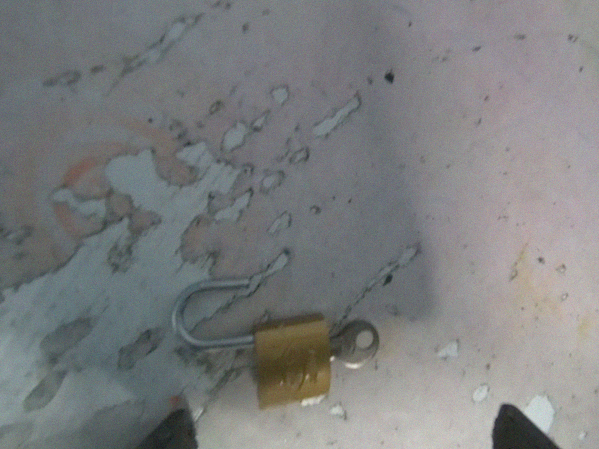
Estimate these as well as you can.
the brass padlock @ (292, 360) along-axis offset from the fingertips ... 8 millimeters
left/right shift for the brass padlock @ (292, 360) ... left: 12 millimeters
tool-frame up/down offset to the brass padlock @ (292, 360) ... up: 13 millimeters
